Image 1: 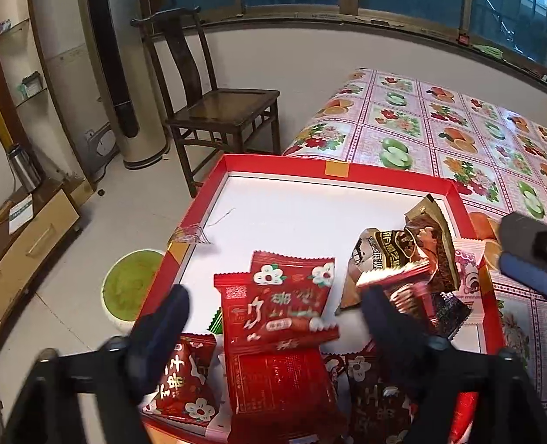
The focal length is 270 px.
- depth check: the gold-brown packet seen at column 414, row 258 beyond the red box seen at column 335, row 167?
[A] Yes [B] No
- B
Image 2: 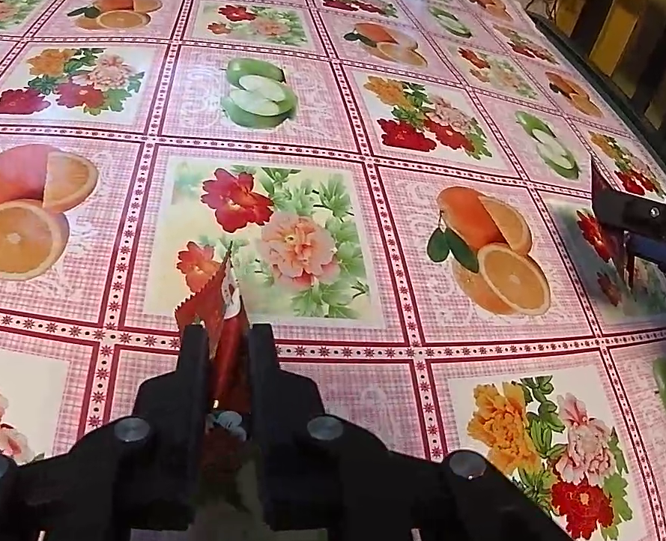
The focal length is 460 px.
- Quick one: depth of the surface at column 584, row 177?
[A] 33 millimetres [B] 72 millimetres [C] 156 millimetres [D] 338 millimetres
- D
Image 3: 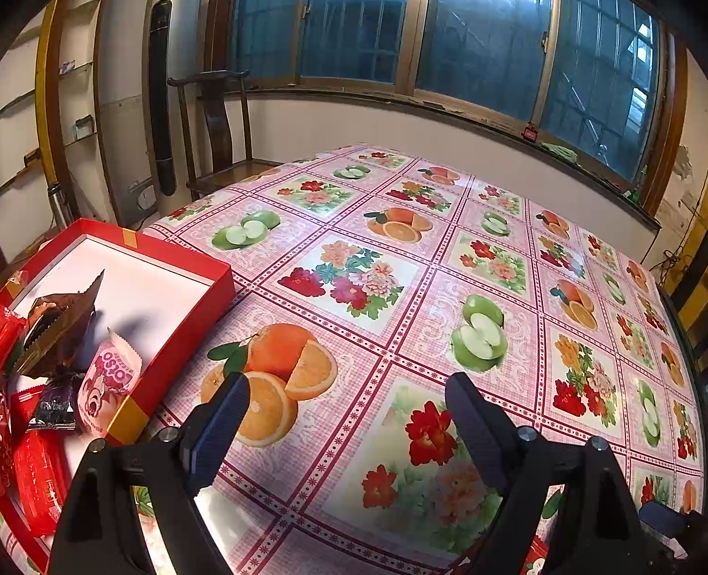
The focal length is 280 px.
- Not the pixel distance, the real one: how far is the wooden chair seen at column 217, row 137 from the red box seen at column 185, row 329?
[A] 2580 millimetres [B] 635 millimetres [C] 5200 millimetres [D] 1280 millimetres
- D
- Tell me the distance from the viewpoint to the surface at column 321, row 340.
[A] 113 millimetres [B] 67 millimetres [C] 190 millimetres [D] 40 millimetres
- C
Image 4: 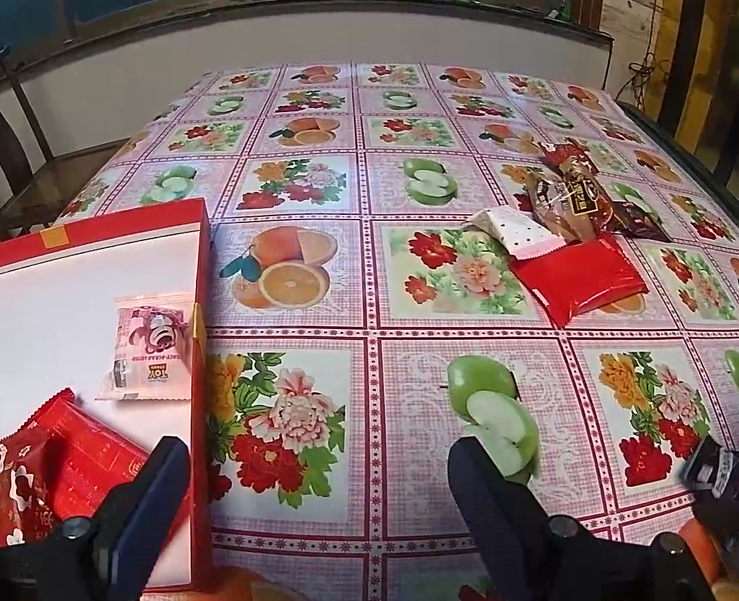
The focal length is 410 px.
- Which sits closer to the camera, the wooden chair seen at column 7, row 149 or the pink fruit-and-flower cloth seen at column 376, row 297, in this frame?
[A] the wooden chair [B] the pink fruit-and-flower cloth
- B
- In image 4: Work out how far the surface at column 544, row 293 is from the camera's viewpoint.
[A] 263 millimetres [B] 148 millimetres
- A
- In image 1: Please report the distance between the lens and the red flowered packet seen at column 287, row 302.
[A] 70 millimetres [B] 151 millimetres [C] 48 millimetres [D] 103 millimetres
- B
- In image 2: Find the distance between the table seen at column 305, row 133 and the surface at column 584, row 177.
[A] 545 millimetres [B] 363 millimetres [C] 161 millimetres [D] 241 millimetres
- D
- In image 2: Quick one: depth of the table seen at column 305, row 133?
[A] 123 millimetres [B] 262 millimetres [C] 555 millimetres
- B
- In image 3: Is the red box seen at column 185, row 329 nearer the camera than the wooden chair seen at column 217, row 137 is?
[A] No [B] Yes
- B
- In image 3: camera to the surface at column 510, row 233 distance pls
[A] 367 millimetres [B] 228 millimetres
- A
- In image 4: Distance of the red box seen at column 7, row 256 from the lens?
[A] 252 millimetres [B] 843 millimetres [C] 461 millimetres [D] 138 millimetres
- A
